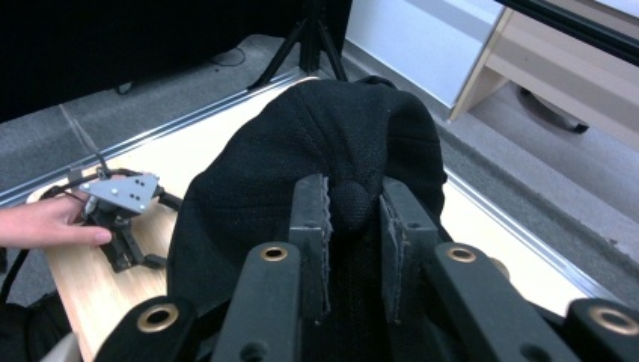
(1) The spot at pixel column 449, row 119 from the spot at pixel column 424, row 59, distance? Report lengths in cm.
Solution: I'd say 31.9 centimetres.
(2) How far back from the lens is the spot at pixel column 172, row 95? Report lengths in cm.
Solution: Somewhere near 161.1 centimetres.
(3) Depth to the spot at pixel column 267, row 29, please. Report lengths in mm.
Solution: The spot at pixel column 267, row 29 sits about 1814 millimetres away.
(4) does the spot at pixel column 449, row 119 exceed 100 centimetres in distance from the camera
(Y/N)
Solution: Y
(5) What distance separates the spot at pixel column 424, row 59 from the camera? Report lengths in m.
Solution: Looks like 1.570 metres.
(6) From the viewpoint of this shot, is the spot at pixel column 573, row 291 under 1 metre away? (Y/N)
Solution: Y
